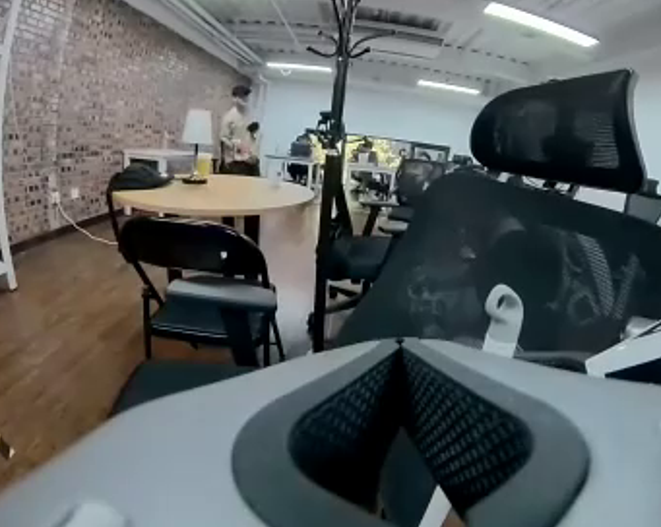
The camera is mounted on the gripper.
[INFO] pixel column 220, row 179 camera depth: 1.67 metres
[INFO] front-most of pixel column 367, row 70, pixel column 326, row 186: pixel column 326, row 186
[INFO] front-most of pixel column 198, row 223, pixel column 289, row 121: pixel column 198, row 223
[INFO] pixel column 386, row 24 distance from viewpoint: 3.02 metres
[INFO] depth at pixel column 274, row 229: 3.42 metres
[INFO] line length pixel column 274, row 229 to pixel column 367, row 70: 3.24 metres
